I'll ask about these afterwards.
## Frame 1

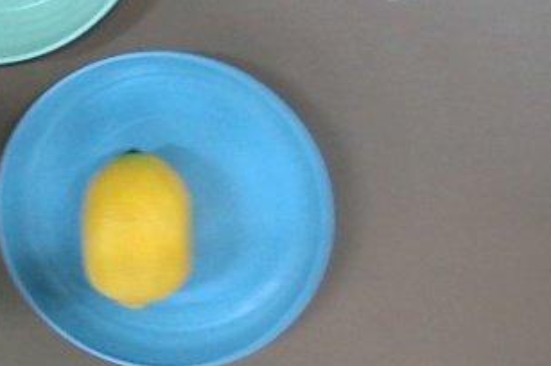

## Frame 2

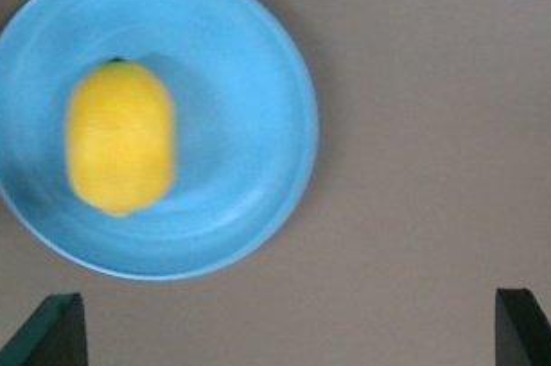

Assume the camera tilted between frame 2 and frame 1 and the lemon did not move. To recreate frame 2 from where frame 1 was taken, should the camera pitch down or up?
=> down
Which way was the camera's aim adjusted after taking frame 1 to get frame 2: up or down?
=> down
